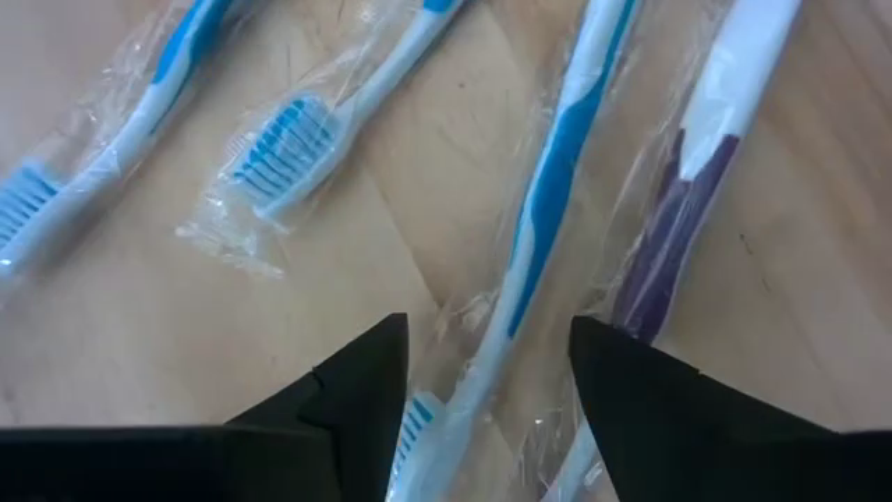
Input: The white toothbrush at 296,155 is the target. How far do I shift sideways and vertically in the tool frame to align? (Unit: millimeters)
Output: left 50 millimeters and up 40 millimeters
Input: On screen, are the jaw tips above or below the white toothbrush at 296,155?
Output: below
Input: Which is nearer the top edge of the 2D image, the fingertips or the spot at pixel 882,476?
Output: the fingertips
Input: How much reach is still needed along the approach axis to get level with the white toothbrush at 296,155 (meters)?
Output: 0.023 meters
